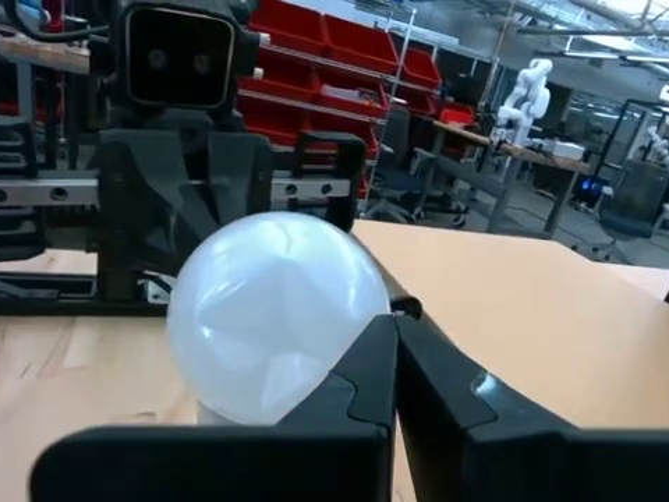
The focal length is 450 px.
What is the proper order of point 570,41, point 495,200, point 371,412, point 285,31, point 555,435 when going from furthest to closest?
point 570,41 → point 495,200 → point 285,31 → point 371,412 → point 555,435

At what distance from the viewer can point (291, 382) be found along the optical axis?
0.353ft

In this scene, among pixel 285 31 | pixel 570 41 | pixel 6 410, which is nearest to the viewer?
pixel 6 410

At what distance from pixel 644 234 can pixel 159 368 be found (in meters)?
4.756

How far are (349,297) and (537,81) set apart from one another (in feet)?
10.731

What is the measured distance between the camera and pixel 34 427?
1.296 ft

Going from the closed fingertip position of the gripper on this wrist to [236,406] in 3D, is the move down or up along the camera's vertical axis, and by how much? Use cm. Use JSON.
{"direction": "down", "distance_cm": 2.0}

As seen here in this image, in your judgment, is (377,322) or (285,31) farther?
(285,31)

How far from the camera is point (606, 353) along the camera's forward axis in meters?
0.731

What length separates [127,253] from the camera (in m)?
0.213

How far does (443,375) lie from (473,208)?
3.802 m

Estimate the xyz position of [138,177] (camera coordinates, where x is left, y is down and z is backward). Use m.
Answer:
(0.082, -0.031, -0.192)

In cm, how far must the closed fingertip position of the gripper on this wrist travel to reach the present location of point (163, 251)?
12.3

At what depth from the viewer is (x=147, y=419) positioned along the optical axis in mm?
427

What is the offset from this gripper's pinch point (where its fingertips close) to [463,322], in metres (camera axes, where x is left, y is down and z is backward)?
(-0.195, 0.098, -0.612)

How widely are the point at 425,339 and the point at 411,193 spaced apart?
3.748 m

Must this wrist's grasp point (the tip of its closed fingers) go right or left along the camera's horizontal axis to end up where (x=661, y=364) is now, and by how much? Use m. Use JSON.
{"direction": "right", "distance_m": 0.537}

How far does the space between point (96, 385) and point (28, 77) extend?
2.111 meters

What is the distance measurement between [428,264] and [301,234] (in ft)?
2.731

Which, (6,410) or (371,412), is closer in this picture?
(371,412)

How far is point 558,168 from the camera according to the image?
3206 mm

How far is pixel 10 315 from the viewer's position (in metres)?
0.520

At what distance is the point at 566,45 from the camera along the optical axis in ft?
17.361

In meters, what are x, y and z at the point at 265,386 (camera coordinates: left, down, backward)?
(0.017, 0.033, -0.109)

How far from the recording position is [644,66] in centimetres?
511.9

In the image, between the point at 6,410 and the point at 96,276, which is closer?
the point at 6,410

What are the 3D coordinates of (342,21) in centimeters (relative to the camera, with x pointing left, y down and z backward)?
(-5.5, -158.7, -310.1)
